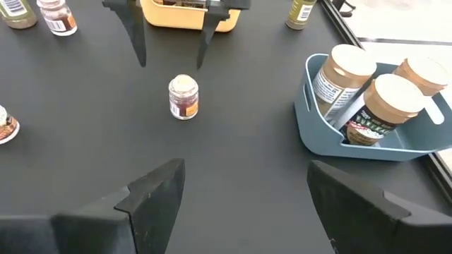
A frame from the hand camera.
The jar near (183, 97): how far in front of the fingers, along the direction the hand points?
7.8in
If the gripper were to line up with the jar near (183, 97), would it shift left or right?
left
